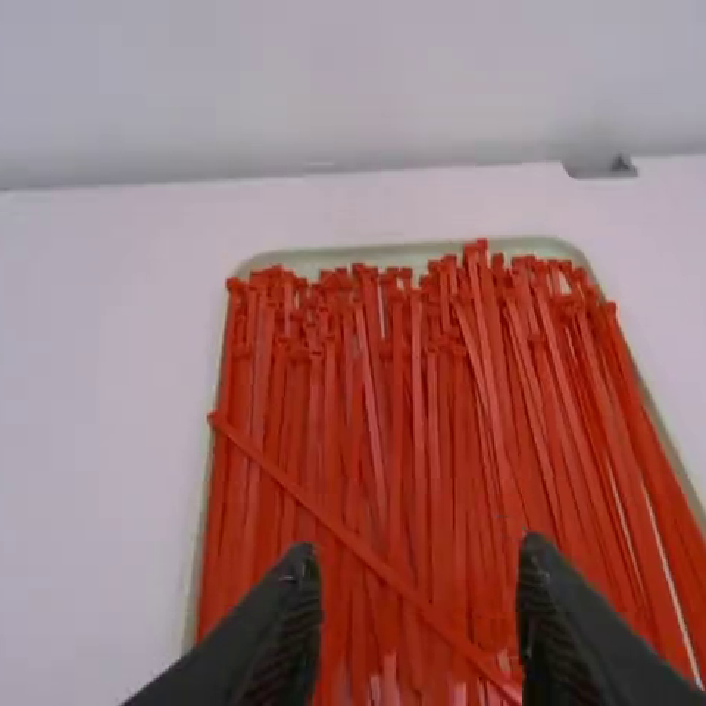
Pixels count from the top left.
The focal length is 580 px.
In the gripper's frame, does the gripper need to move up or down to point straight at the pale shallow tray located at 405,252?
down
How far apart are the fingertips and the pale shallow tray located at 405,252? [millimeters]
361 mm
